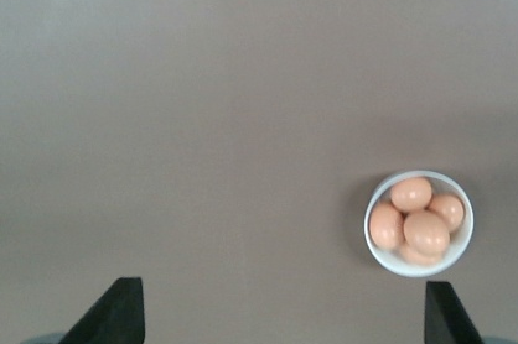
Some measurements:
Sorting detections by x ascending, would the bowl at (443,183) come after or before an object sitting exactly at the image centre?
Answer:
After
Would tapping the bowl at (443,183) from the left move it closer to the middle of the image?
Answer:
No
